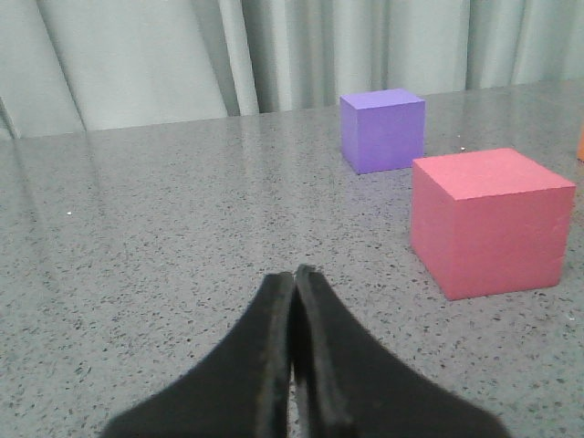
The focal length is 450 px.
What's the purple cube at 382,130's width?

About 8.3 cm across.

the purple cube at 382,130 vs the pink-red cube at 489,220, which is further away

I think the purple cube.

